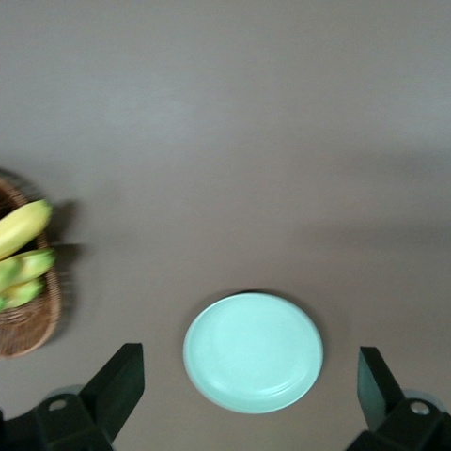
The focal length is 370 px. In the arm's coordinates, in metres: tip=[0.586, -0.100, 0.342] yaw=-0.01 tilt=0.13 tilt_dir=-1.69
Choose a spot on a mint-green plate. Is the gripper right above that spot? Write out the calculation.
Mint-green plate: at (254, 354)
Where the gripper would land: (270, 221)
Offset right in the image ~ -0.030 m
Offset up in the image ~ -0.205 m
Image right, in the arm's axes = (cos(yaw), sin(yaw)) = (cos(-0.01), sin(-0.01)) = (1.000, -0.010)
Image up, in the arm's axes = (-sin(yaw), cos(yaw)) = (0.010, 1.000)
Move = offset right * image right + offset up * image up = -0.030 * (1.000, -0.010) + (-0.205) * (0.010, 1.000) = (-0.032, -0.205) m
Goal = tip + move = (0.586, -0.100) + (-0.032, -0.205) = (0.554, -0.305) m
Distance to move = sqrt((-0.032)**2 + (-0.205)**2) = 0.207 m
Lined up (within 0.02 m)? 0.207 >= 0.02, so no
